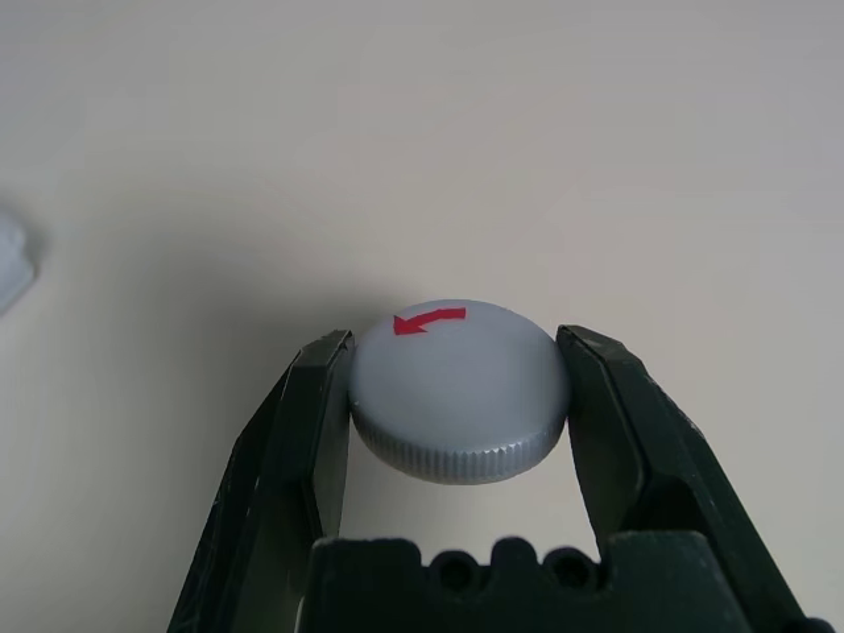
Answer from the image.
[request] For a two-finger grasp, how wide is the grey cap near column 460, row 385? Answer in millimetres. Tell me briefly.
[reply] To fit around the grey cap near column 460, row 385, the fingers should spread 46 millimetres.
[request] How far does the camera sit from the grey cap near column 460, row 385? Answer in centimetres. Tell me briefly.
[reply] From the lens, the grey cap near column 460, row 385 is about 10.8 centimetres away.
